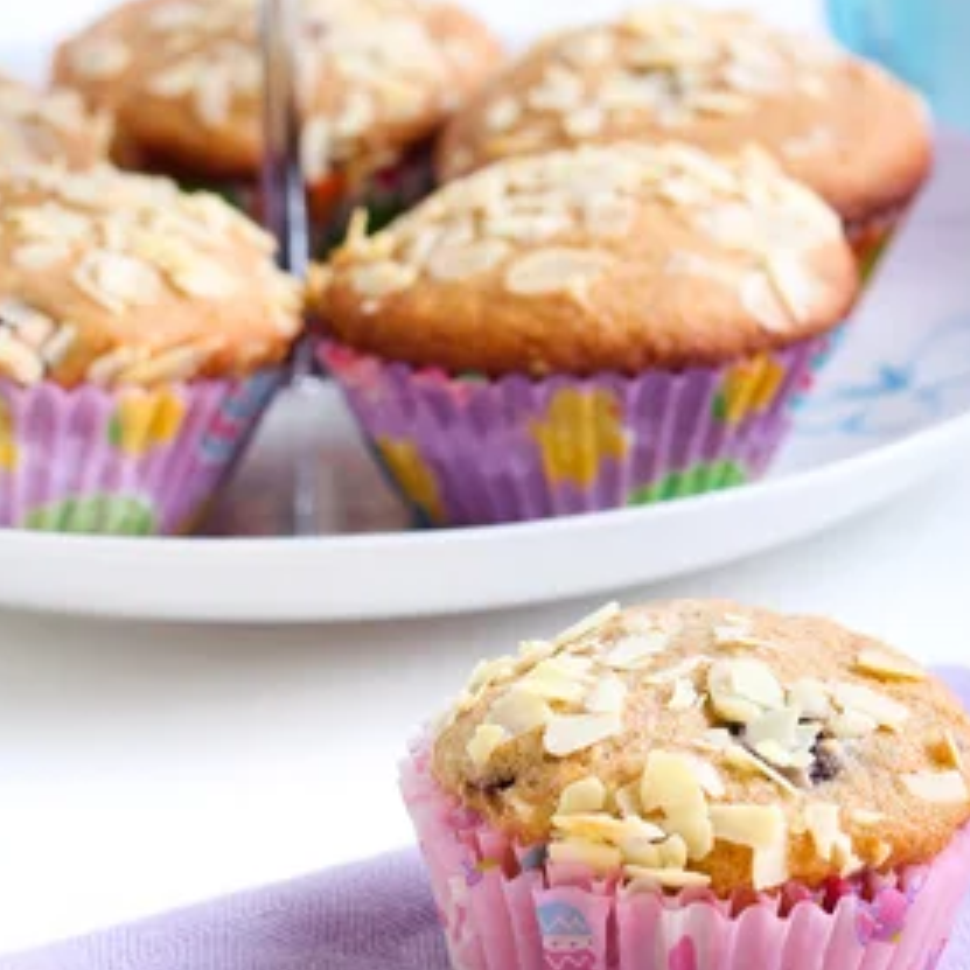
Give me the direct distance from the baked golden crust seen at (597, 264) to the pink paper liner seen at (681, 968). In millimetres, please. Roughly 179 millimetres.
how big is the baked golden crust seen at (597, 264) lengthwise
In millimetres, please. Roughly 78 millimetres.
